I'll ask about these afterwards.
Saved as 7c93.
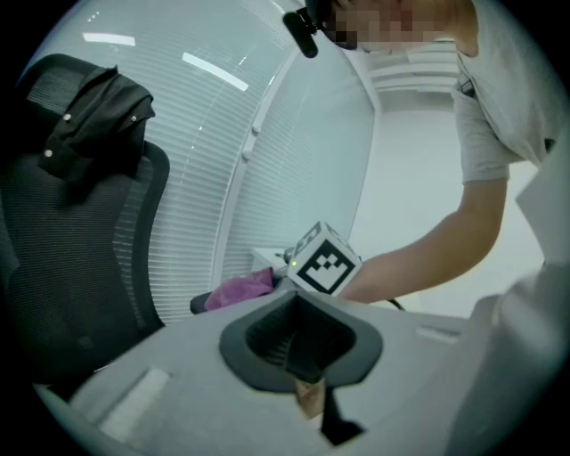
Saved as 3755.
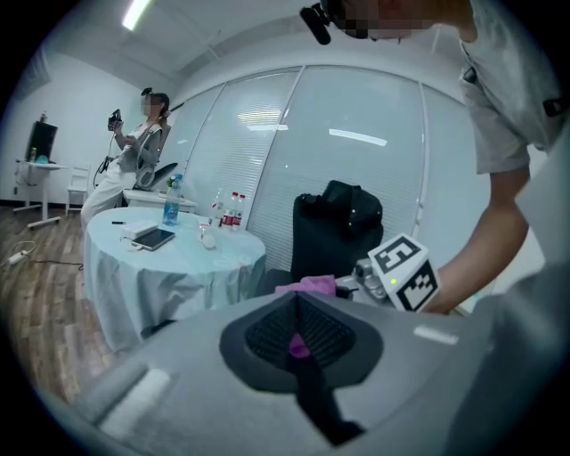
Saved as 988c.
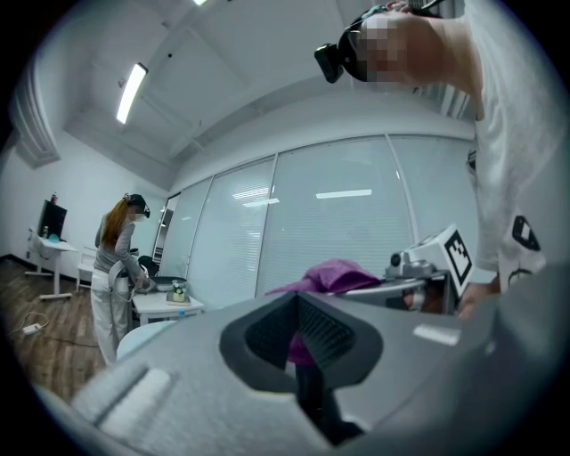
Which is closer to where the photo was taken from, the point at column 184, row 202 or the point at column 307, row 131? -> The nearer to the camera, of the point at column 184, row 202 and the point at column 307, row 131, is the point at column 307, row 131.
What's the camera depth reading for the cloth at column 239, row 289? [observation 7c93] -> The cloth at column 239, row 289 is at a depth of 7.4 in.
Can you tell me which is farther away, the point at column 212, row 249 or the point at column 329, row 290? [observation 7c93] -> Between the point at column 212, row 249 and the point at column 329, row 290, the greater distance from the camera belongs to the point at column 212, row 249.
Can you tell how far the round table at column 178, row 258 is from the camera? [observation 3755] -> The round table at column 178, row 258 has a depth from the camera of 11.7 in.
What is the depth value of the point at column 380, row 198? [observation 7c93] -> The picture puts the point at column 380, row 198 at a depth of 45.2 in.
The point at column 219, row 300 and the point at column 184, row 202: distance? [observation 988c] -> The direct distance between the point at column 219, row 300 and the point at column 184, row 202 works out to 76.0 in.
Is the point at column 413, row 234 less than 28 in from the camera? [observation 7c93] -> No
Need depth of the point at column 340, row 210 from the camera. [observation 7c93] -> The z-distance from the camera to the point at column 340, row 210 is 39.9 in.
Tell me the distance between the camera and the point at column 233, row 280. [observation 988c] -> The picture puts the point at column 233, row 280 at a depth of 44.7 in.
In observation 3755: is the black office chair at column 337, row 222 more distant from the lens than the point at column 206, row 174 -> No
